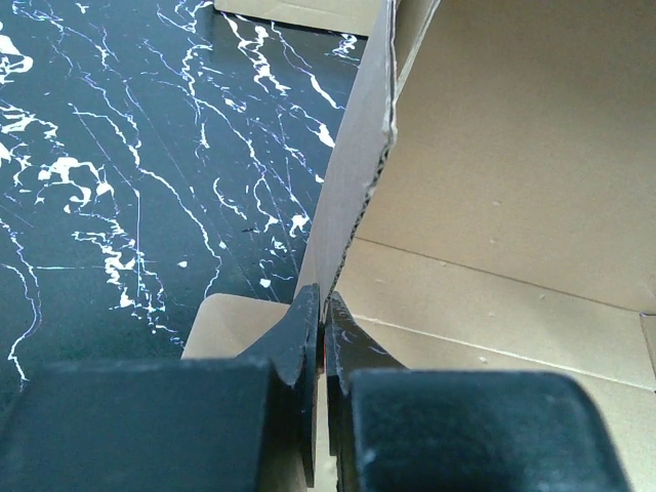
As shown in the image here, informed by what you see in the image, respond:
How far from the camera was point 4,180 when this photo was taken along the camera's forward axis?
9.09 inches

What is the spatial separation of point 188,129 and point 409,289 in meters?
0.20

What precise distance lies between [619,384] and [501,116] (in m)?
0.21

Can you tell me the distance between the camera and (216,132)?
303mm

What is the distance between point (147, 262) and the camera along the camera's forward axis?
22.6 cm

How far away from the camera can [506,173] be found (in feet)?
0.72

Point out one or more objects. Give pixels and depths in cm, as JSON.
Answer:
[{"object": "paper box", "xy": [513, 154], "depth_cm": 20.9}]

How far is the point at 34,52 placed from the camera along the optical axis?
0.30 meters

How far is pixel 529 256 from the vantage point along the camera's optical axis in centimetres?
27.1

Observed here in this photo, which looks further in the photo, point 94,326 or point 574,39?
point 94,326

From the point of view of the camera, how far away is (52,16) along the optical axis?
32.9 centimetres

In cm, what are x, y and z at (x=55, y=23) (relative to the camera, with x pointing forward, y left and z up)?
(32.6, 22.5, 18.7)

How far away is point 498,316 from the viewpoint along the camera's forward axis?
27.2 centimetres

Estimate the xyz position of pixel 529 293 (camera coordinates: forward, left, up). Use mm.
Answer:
(292, -147, -32)

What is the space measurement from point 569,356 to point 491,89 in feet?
0.63

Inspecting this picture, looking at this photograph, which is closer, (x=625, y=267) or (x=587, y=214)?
(x=587, y=214)

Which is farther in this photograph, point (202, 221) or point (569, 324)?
point (569, 324)

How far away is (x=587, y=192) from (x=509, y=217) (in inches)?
1.69
